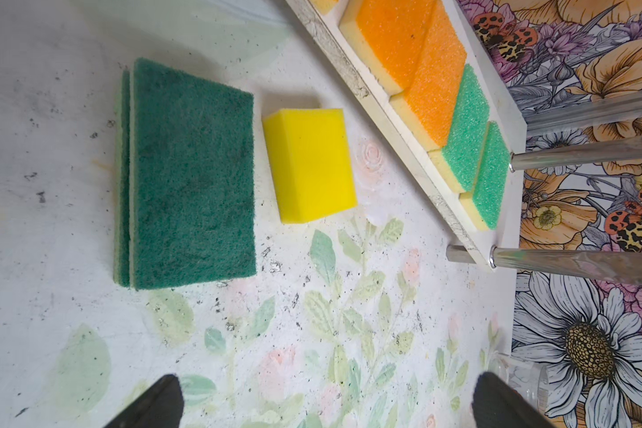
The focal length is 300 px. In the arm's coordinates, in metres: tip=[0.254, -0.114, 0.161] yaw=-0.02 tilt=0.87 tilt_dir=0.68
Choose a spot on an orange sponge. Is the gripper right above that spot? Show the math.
Orange sponge: pixel (386, 14)
Where the gripper would land: (177, 310)
Gap right in the image ≈ 0.118 m
Gap up in the image ≈ 0.203 m
Image right, in the arm's axes = (cos(yaw), sin(yaw)) = (cos(-0.02), sin(-0.02)) = (1.000, -0.020)
Image up, in the arm's axes = (-sin(yaw), cos(yaw)) = (0.020, 1.000)
Move = gap right * image right + gap up * image up = 0.118 * (1.000, -0.020) + 0.203 * (0.020, 1.000) = (0.122, 0.201) m
Goal = tip + move = (0.254, -0.114) + (0.122, 0.201) = (0.376, 0.087) m
Length of the move = sqrt(0.122^2 + 0.201^2) = 0.235 m
Lined up (within 0.02 m)? 0.235 >= 0.02, so no
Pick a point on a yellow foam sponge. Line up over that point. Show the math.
Yellow foam sponge: pixel (306, 133)
Where the gripper would land: (177, 310)
Gap right in the image ≈ 0.086 m
Gap up in the image ≈ 0.125 m
Image right, in the arm's axes = (cos(yaw), sin(yaw)) = (cos(-0.02), sin(-0.02)) = (1.000, -0.020)
Image up, in the arm's axes = (-sin(yaw), cos(yaw)) = (0.020, 1.000)
Move = gap right * image right + gap up * image up = 0.086 * (1.000, -0.020) + 0.125 * (0.020, 1.000) = (0.088, 0.123) m
Goal = tip + move = (0.254, -0.114) + (0.088, 0.123) = (0.342, 0.009) m
Length of the move = sqrt(0.088^2 + 0.123^2) = 0.151 m
Lined up to begin with (within 0.02 m)? 0.151 >= 0.02, so no
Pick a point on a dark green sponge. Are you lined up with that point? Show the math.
Dark green sponge: pixel (190, 115)
Where the gripper would land: (177, 310)
Gap right in the image ≈ -0.008 m (measured parallel to the ground, though from here the point appears right of the landing spot)
Gap up in the image ≈ 0.112 m
Image right, in the arm's axes = (cos(yaw), sin(yaw)) = (cos(-0.02), sin(-0.02)) = (1.000, -0.020)
Image up, in the arm's axes = (-sin(yaw), cos(yaw)) = (0.020, 1.000)
Move = gap right * image right + gap up * image up = -0.008 * (1.000, -0.020) + 0.112 * (0.020, 1.000) = (-0.006, 0.112) m
Goal = tip + move = (0.254, -0.114) + (-0.006, 0.112) = (0.248, -0.002) m
Length of the move = sqrt((-0.006)^2 + 0.112^2) = 0.112 m
Lined up (within 0.02 m)? 0.112 >= 0.02, so no
